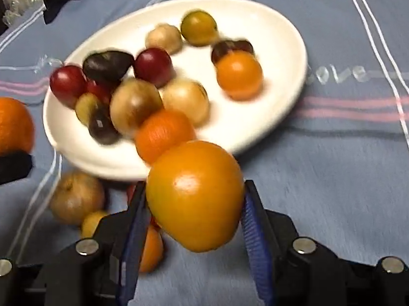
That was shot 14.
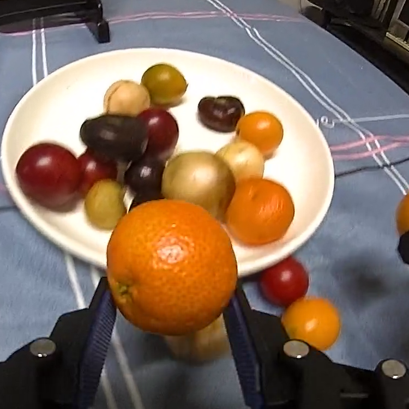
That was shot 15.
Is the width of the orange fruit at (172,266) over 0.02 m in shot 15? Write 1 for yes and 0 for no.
1
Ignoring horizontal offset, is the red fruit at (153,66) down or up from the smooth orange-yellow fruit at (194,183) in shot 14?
Up
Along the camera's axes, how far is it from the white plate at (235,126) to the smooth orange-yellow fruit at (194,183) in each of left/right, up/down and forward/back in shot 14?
Left: 0.031 m, down: 0.013 m and back: 0.141 m
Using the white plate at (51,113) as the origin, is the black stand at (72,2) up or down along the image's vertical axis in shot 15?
Up
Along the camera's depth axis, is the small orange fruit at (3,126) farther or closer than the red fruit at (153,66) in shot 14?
Closer
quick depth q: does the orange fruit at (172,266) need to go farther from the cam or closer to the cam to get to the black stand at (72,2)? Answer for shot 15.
Farther
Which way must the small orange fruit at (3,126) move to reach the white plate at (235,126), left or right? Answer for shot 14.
Right
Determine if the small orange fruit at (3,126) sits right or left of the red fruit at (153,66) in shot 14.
Left
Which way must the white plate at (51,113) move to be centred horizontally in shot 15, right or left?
Right
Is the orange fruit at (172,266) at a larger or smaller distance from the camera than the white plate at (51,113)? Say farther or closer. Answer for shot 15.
Closer
